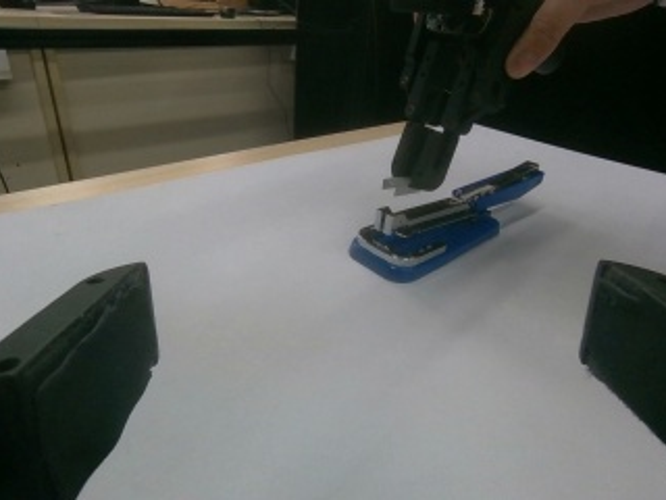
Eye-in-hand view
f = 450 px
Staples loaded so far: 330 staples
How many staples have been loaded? 330 staples
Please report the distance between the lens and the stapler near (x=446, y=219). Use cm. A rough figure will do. 34 centimeters
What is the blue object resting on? The blue stapler is on the white table surface.
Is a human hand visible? Yes, at the top right.
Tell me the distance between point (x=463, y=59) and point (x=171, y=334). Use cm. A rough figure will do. 24 centimeters
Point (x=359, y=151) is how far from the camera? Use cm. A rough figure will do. 55 centimeters
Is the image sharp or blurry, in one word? Blurry
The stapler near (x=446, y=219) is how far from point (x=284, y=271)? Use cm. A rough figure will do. 13 centimeters
